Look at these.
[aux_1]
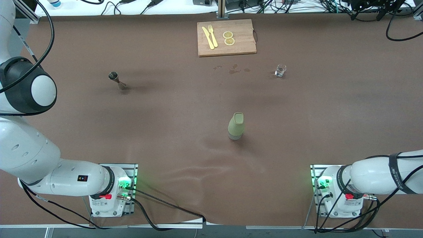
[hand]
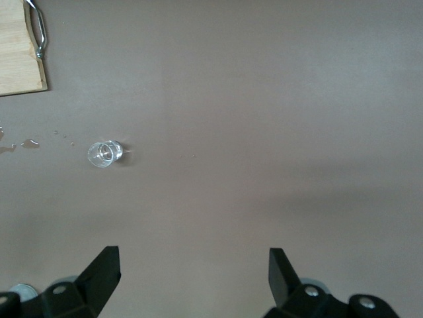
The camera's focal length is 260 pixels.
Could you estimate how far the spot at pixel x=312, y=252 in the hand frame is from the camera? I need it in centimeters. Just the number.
59.3
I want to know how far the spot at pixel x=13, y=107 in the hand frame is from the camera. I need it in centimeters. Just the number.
53.5
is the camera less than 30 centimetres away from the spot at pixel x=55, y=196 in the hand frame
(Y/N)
N
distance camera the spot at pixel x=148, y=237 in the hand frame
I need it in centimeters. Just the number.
58.6
